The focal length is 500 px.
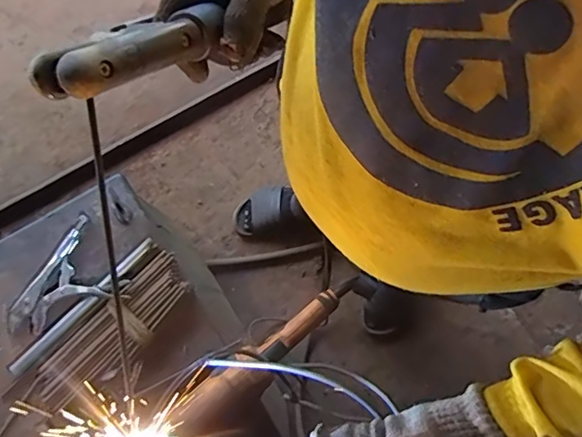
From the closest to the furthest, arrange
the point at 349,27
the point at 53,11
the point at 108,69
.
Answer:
the point at 349,27
the point at 108,69
the point at 53,11

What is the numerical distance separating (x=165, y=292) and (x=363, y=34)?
21.61 inches

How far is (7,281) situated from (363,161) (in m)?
0.628

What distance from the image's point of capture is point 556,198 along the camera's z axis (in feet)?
0.706

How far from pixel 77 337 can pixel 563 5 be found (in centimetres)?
68.5

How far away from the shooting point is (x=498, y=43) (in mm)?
186

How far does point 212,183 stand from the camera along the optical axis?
127.9 cm

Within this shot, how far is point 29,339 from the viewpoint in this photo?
0.690 m

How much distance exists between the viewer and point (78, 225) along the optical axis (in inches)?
28.08

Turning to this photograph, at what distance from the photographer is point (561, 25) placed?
6.67 inches

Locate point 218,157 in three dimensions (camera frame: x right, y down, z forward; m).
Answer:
(-0.185, -0.157, 1.290)

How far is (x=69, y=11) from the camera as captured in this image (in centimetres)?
142.8

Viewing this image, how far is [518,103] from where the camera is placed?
0.197 m

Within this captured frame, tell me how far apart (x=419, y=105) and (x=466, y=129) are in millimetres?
23

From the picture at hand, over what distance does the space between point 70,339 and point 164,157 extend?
0.672 m

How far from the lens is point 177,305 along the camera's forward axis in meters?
0.692

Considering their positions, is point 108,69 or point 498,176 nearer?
point 498,176

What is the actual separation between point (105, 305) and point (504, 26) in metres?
0.640

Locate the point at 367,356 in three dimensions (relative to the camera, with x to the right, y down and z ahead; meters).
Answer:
(0.183, 0.330, 1.191)

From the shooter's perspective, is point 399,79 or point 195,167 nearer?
point 399,79

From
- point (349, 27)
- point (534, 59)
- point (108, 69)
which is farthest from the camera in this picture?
point (108, 69)

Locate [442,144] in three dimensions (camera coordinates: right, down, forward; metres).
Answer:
(0.069, -0.034, 0.224)
